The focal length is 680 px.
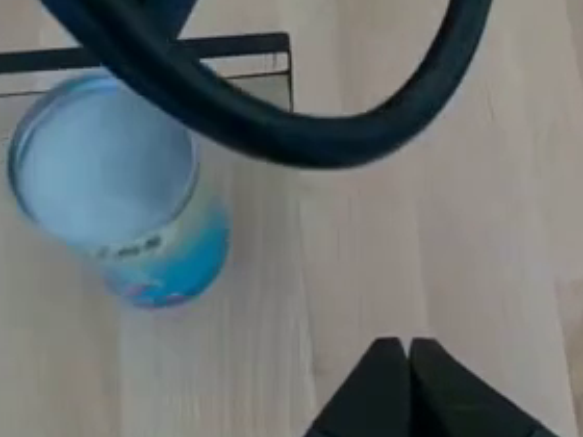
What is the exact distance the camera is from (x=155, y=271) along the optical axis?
0.279 meters

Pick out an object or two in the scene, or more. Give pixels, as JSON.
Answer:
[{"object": "black strip", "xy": [86, 55]}]

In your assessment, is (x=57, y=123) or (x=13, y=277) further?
(x=13, y=277)

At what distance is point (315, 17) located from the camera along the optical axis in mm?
557

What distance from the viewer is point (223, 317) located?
1.058ft

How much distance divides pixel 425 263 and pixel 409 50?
0.579 ft

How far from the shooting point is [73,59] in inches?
13.27

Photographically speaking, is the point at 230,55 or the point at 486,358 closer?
the point at 230,55

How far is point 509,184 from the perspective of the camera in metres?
0.502

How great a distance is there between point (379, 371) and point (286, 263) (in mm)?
241

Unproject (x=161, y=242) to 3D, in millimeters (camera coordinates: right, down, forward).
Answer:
(-49, 9, 259)

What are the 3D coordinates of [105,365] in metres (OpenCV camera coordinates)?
(-0.087, 0.069, 0.317)

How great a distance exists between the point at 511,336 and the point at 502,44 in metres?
0.237

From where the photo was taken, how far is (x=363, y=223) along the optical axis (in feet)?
1.621

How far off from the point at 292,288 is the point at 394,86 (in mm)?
260

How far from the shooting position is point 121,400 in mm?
311

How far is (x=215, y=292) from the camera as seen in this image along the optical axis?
0.327 metres

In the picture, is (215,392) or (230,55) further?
(230,55)
